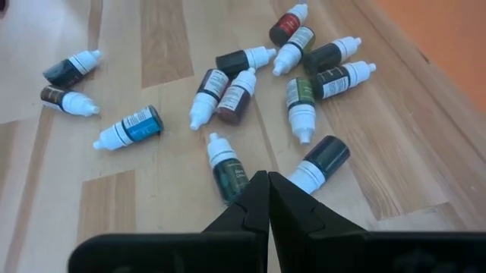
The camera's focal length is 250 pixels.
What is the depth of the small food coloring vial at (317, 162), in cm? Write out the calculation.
True size ≈ 1.8 cm
Edge pixels: (308, 153), (331, 175)
Size in the image = √((331 − 308)² + (175 − 153)²) = 32 px
Distance from the camera = focal length × true size / size in the image = 250 × 1.8 / 32 = 14.1 cm
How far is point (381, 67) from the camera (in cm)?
19.3
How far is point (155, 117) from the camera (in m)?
0.173
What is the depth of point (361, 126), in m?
0.169
